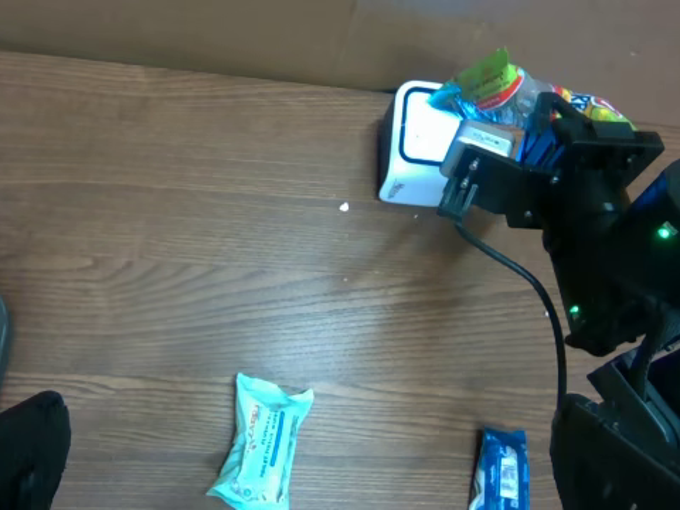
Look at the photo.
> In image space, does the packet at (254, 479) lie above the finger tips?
No.
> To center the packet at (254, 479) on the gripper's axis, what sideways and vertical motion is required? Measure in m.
It's 0.046 m left and 0.296 m down in the gripper's frame.
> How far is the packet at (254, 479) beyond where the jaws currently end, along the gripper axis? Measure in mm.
Still 216 mm.
